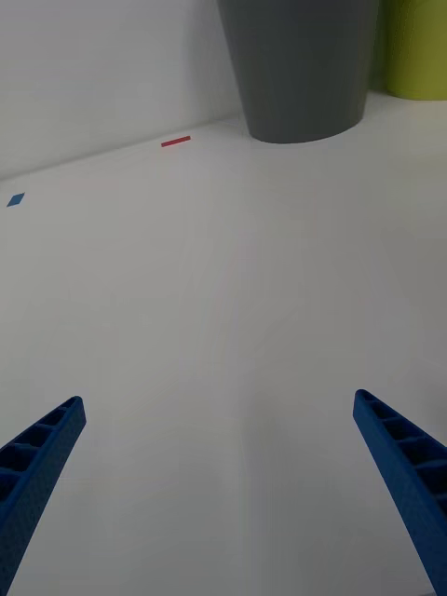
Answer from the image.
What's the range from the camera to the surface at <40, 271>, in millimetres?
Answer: 371 millimeters, roughly.
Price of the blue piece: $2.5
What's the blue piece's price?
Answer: $2.5
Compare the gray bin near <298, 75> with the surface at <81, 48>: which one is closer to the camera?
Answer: Looks like the gray bin near <298, 75>.
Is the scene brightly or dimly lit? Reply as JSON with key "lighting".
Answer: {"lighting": "dim"}
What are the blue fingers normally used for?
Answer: gripping objects
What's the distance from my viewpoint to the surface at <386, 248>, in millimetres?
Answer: Around 290 millimeters.
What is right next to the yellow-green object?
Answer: a dark gray container
